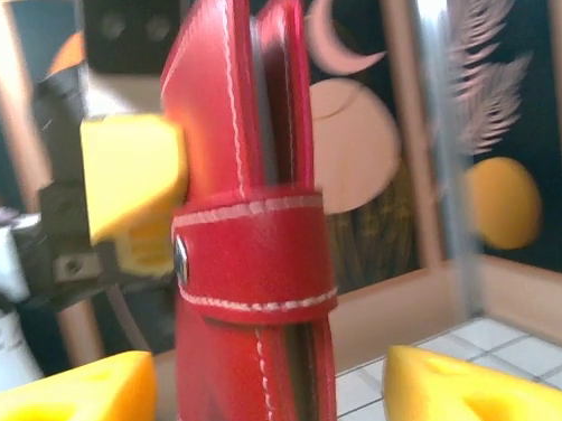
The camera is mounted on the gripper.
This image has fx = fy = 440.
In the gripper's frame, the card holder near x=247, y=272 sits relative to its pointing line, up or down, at 30 mm up.
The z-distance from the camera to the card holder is 73 mm.
